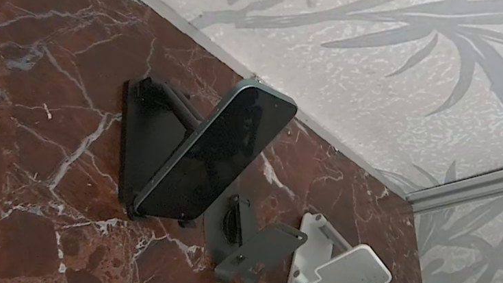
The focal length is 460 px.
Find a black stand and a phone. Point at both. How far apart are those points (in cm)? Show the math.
Black stand: pixel (246, 250), depth ≈ 43.7 cm
Phone: pixel (250, 116), depth ≈ 35.8 cm
Offset in the image plane ≈ 12.4 cm
Depth offset = 43.7 − 35.8 = 7.9 cm
Distance = √(offset in the image plane² + depth offset²) = √(12.4² + 7.9²) = 14.7 cm
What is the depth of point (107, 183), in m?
0.390
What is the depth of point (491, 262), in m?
0.823
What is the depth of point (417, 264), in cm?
83.2
